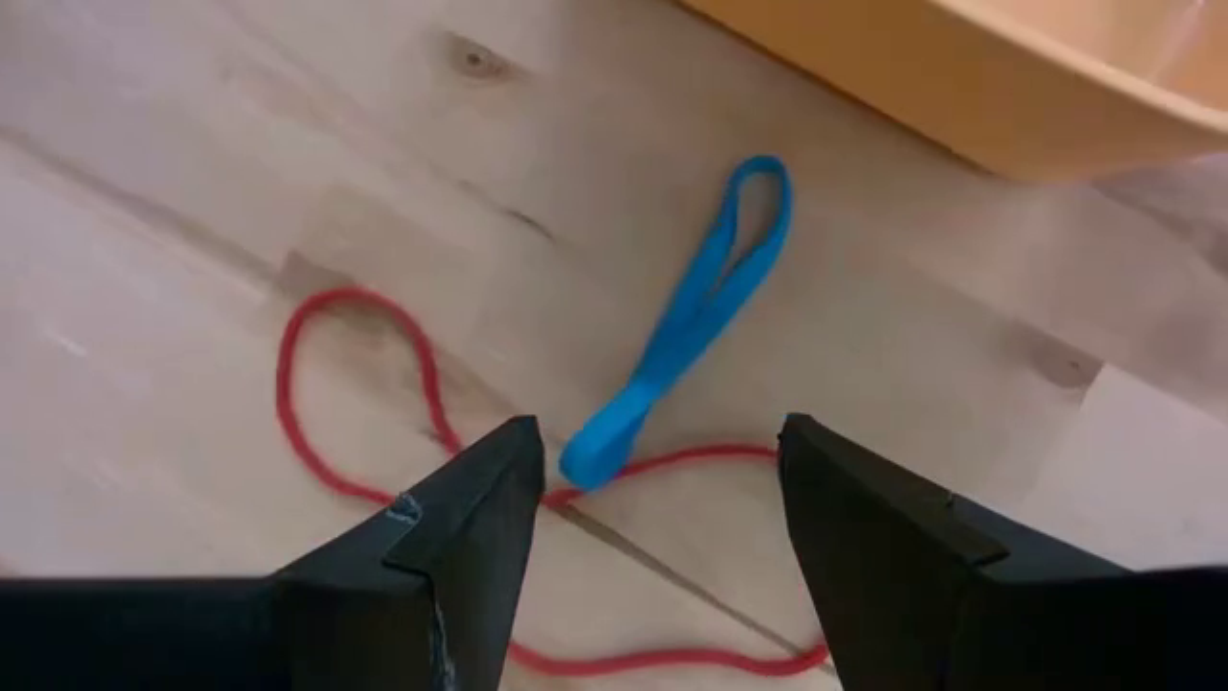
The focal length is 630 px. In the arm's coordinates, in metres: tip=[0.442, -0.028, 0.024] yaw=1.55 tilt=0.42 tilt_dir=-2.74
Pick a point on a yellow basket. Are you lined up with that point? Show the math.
Yellow basket: at (998, 79)
Going straight down, the gripper lands at: (684, 425)
Error right in the image ≈ 0.049 m
Error up in the image ≈ 0.056 m
Image right, in the arm's axes = (cos(yaw), sin(yaw)) = (cos(1.55), sin(1.55)) = (0.021, 1.000)
Image up, in the arm's axes = (-sin(yaw), cos(yaw)) = (-1.000, 0.021)
Move = error right × image right + error up × image up = 0.049 × (0.021, 1.000) + 0.056 × (-1.000, 0.021) = (-0.055, 0.050) m
Goal = tip + move = (0.442, -0.028) + (-0.055, 0.050) = (0.387, 0.022) m
Length of the move = √((-0.055)² + 0.050²) = 0.074 m
Lined up (within 0.02 m)? 0.074 ≥ 0.02, so no
